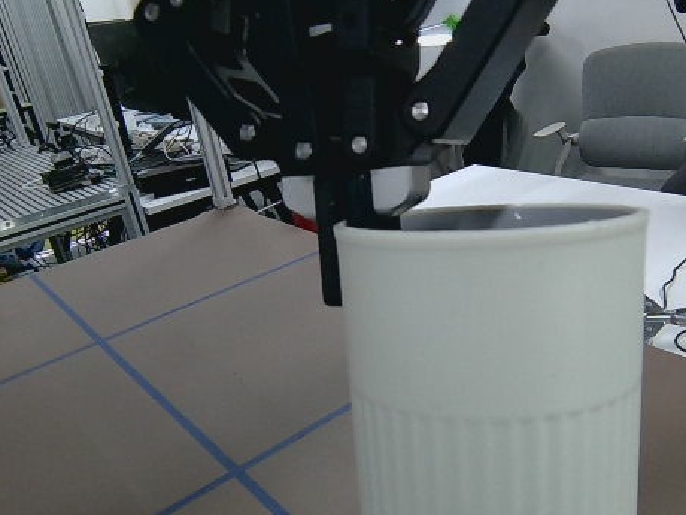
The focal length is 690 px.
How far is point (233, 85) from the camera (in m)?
0.225
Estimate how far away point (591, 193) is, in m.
1.472
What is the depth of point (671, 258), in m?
1.132
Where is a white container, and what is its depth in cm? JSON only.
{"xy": [494, 318], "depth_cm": 15.5}
